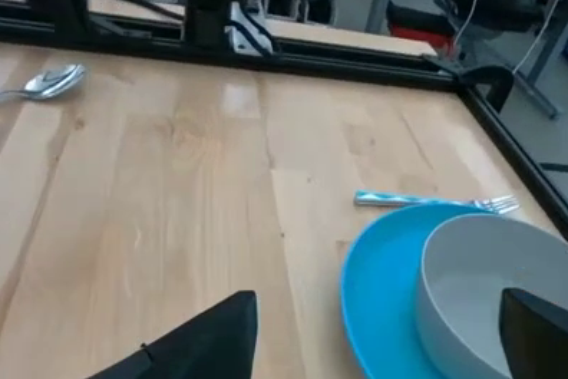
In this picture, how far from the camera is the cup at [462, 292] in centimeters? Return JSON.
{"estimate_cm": 38.2}

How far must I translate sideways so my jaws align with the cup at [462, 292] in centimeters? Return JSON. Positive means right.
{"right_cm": 9.7}

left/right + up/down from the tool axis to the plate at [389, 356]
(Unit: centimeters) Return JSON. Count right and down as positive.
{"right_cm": 2.9, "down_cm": 13.7}

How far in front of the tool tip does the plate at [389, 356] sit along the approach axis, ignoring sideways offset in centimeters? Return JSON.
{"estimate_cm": 17.1}

